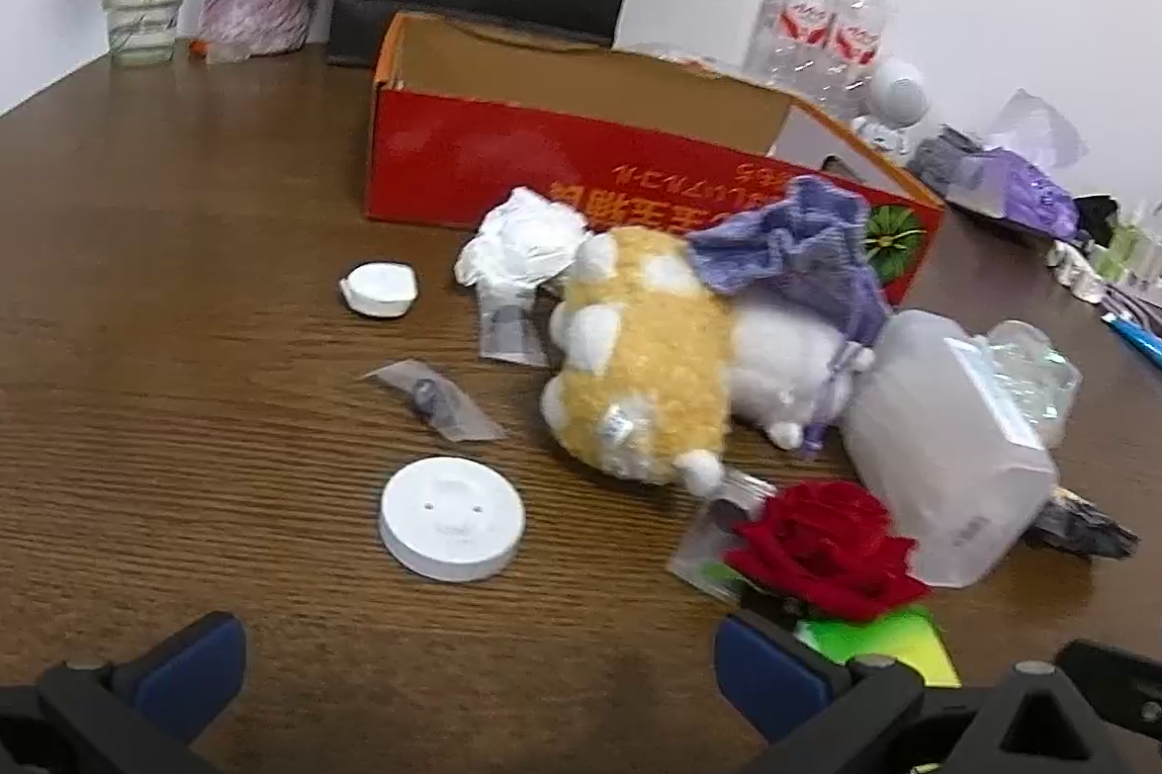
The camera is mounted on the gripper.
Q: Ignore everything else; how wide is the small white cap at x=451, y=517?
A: approximately 4.1 centimeters
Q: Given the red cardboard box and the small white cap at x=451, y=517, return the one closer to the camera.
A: the small white cap
